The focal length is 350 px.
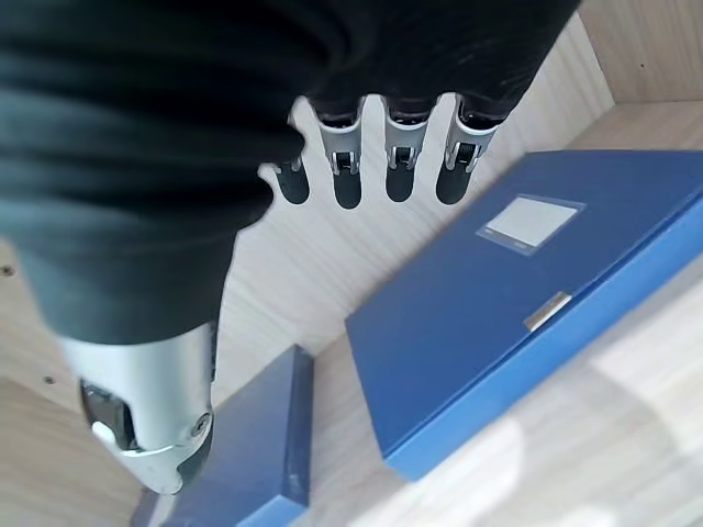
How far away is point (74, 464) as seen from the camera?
425 mm

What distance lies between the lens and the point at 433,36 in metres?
0.07

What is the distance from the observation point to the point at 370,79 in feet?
0.26

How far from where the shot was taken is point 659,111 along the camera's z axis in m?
0.33

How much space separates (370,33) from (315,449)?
0.36 m

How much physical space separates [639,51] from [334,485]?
1.542ft

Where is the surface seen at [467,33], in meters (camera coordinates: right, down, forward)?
(0.026, -0.048, 0.068)

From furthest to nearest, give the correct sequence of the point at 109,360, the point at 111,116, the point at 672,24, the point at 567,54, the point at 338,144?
the point at 567,54
the point at 672,24
the point at 338,144
the point at 109,360
the point at 111,116

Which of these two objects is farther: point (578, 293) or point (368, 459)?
point (368, 459)

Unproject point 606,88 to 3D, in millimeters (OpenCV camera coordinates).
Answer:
(286, -202, 364)

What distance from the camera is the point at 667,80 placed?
30.4 cm

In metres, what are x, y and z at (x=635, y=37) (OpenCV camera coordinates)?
(0.263, -0.212, 0.299)

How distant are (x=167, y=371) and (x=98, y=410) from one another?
0.02 m

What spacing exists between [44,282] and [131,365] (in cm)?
2.0

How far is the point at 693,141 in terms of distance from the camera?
28.3cm

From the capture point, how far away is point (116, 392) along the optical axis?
0.221 ft

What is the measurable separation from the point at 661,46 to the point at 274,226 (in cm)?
38.3

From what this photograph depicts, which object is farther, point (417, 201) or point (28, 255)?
point (417, 201)

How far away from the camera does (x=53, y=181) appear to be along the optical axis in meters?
0.05

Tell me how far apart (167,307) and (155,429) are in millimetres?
33

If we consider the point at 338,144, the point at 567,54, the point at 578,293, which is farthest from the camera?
the point at 567,54

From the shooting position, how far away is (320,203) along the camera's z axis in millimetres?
381

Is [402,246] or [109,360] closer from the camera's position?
[109,360]
